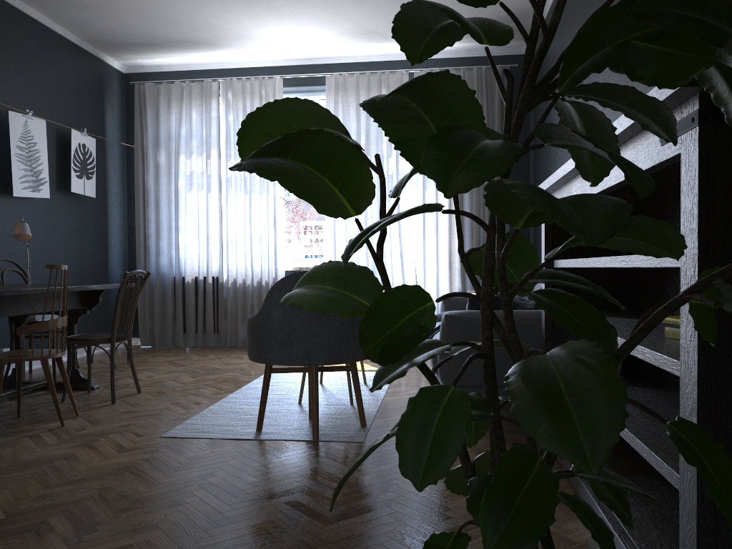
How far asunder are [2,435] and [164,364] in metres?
2.30

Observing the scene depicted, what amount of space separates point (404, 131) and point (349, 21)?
5.15 m

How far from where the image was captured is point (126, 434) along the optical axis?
10.4 ft

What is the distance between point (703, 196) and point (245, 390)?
138 inches

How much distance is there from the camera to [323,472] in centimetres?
253

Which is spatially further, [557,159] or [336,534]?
[557,159]

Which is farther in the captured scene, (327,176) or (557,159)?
(557,159)

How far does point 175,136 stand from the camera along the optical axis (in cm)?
661

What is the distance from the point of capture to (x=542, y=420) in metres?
0.62

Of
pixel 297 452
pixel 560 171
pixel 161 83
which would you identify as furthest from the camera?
pixel 161 83

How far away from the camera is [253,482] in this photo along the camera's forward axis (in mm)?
2420

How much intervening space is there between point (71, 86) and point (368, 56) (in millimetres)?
2873

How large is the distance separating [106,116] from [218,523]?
18.2ft

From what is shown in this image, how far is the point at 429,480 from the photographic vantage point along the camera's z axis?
2.46ft

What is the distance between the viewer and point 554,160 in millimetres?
5049

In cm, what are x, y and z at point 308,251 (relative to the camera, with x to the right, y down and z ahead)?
(-62, -36, 688)

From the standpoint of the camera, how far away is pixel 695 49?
30.3 inches

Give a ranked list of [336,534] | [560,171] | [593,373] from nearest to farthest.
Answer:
1. [593,373]
2. [336,534]
3. [560,171]

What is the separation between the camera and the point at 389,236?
249 inches

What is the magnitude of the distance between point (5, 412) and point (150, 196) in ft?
11.4

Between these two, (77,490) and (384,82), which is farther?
(384,82)

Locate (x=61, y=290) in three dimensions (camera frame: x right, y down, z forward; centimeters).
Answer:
(-162, 3, 337)

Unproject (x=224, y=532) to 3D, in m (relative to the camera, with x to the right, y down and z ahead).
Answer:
(-0.44, 0.77, 1.96)
